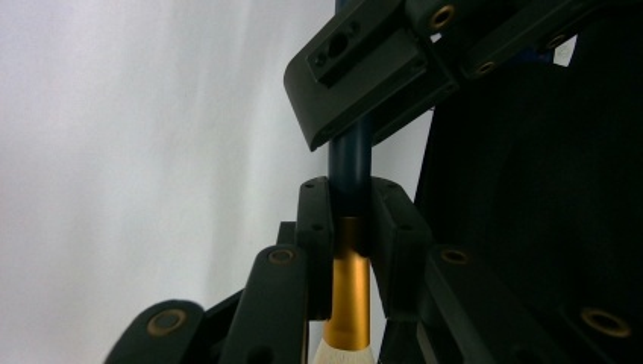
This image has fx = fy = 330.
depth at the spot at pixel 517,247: 22.7 cm
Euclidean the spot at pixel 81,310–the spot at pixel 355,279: 13.8 cm
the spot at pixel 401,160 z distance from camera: 18.5 cm
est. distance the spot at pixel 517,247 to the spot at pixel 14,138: 28.7 cm
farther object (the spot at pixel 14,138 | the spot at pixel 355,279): the spot at pixel 14,138
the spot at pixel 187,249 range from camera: 16.0 cm
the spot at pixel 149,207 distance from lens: 15.3 cm
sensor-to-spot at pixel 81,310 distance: 15.1 cm
